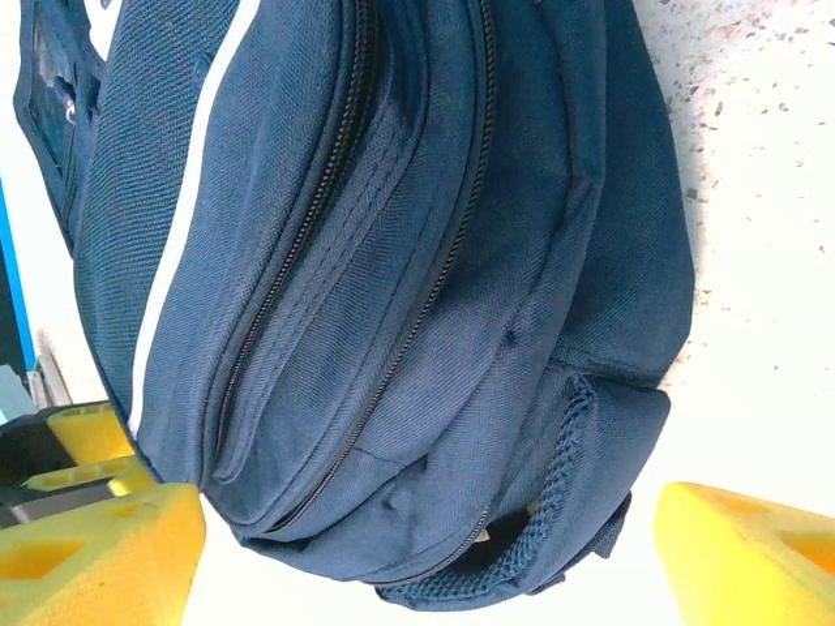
Question: So, are my fingers currently right of the zipper track near (358,97)? Yes or no?
Answer: Yes

Question: The zipper track near (358,97) needs to end up where the backpack fabric near (375,234) is; how far left/right, up/down and forward/back should it go by the camera's axes?
Answer: Right by 0.003 m, down by 0.027 m, forward by 0.012 m

